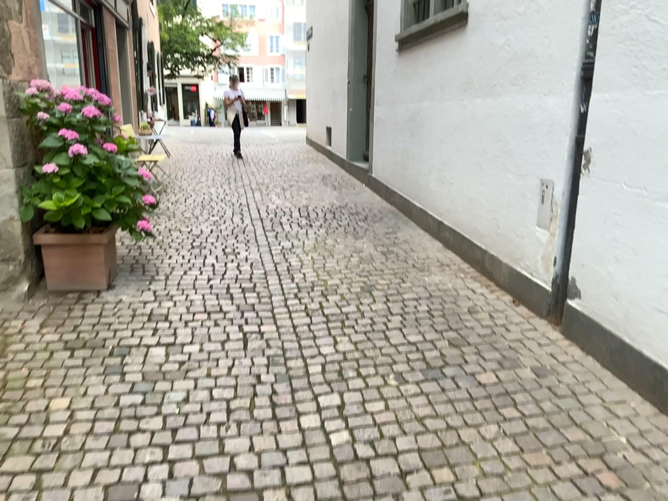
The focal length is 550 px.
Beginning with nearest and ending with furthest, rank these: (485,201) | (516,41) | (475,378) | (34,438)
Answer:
(34,438), (475,378), (516,41), (485,201)

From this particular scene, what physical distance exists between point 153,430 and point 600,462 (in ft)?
5.75

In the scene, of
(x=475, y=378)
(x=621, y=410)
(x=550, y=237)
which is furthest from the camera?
(x=550, y=237)

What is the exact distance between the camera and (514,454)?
2.14 meters

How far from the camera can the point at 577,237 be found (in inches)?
117

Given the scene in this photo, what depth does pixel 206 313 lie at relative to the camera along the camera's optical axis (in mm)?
3457

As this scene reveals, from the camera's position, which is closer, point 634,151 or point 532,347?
point 634,151

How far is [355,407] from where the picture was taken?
8.14ft

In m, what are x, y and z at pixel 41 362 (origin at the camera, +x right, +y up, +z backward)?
(-1.43, -0.56, -2.77)

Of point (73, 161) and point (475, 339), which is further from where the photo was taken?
point (73, 161)

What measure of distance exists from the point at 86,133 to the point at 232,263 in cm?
142

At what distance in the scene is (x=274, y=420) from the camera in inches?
94.2

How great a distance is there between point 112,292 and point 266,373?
1.50 meters

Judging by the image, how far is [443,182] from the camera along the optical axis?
484 cm

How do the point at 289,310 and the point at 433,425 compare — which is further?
the point at 289,310

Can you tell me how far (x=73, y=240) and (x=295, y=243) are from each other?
190cm

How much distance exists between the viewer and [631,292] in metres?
2.54

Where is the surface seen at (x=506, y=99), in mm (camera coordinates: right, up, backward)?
(1184, 1010, -3686)

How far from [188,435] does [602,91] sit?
2.52 metres

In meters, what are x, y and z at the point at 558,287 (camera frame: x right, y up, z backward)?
(1.29, -0.20, -3.11)

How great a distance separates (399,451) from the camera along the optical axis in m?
2.18

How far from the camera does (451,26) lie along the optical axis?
4.54 metres

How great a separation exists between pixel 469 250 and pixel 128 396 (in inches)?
109
